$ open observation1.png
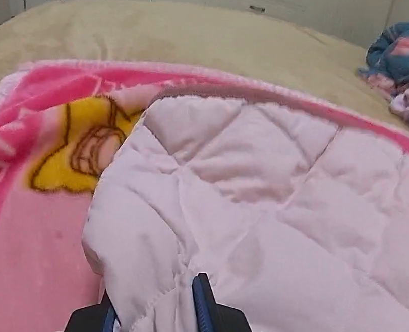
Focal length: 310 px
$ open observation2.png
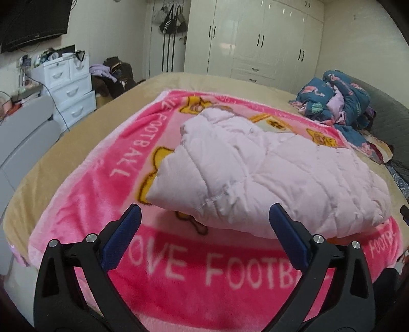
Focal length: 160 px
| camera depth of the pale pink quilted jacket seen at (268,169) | 199 mm. |
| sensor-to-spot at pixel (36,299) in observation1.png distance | 186 mm. |
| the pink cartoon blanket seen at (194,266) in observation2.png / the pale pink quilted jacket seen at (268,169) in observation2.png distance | 166 mm. |
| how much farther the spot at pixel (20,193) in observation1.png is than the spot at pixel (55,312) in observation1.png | 74 mm. |
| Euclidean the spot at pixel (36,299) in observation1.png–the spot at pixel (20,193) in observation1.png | 115 mm. |
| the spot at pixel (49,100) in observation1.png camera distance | 371 mm. |
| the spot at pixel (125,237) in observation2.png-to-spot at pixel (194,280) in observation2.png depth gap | 82 mm. |
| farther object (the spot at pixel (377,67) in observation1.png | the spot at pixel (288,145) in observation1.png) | The spot at pixel (377,67) in observation1.png. |
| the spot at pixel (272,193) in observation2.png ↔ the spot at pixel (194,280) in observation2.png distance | 152 mm. |
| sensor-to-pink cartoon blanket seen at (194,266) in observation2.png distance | 180 mm. |
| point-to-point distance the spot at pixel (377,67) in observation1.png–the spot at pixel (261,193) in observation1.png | 1042 mm. |
